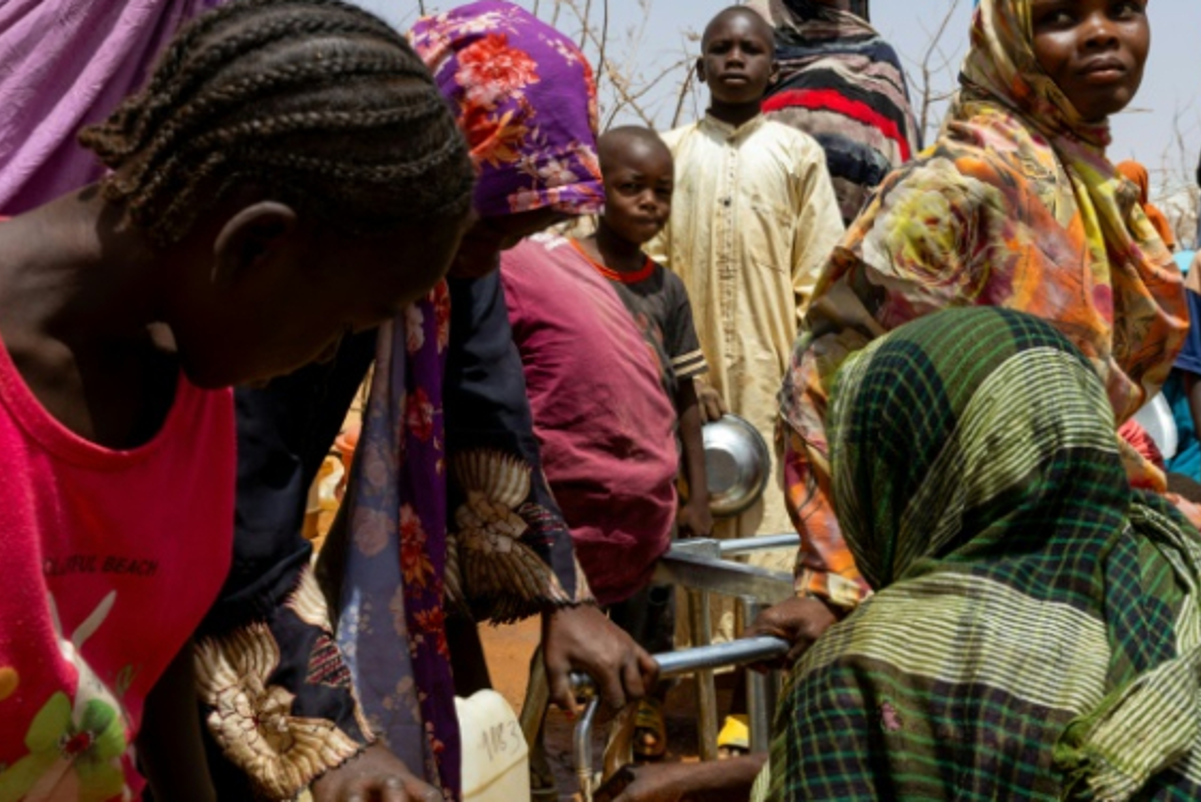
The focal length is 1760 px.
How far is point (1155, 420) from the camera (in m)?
5.484
